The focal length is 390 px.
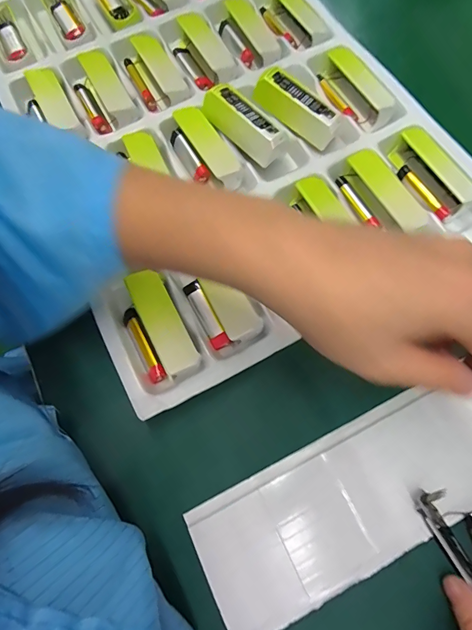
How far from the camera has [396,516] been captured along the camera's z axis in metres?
0.246

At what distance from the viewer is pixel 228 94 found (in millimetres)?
322

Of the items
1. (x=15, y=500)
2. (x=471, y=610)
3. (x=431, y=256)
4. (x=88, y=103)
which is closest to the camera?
(x=431, y=256)

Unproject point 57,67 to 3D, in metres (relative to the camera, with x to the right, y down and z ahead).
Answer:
(-0.167, -0.232, 0.367)

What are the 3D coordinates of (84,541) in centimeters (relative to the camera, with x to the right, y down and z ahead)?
(-6.8, 10.2, 18.2)

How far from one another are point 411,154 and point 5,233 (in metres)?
0.311

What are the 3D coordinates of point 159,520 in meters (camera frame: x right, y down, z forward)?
(-0.048, 0.131, 0.256)

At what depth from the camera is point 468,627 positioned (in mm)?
210

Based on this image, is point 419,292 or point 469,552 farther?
point 469,552

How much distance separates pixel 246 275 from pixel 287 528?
0.577 feet

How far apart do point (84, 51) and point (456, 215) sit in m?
0.367

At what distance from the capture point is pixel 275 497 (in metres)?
0.258

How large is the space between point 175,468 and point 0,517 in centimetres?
12.0

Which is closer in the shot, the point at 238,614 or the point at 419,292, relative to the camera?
the point at 419,292

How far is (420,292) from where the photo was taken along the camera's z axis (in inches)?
5.73

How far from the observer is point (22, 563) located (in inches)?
6.50

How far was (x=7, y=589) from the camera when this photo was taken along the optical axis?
160 mm

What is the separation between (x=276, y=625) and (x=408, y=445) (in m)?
0.133

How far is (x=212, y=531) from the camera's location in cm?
25.2

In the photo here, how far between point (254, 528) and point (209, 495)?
3.5 centimetres

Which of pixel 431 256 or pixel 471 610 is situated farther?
pixel 471 610

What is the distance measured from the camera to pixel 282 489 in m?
0.259

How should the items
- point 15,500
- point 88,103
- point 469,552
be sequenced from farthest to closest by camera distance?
point 88,103, point 469,552, point 15,500
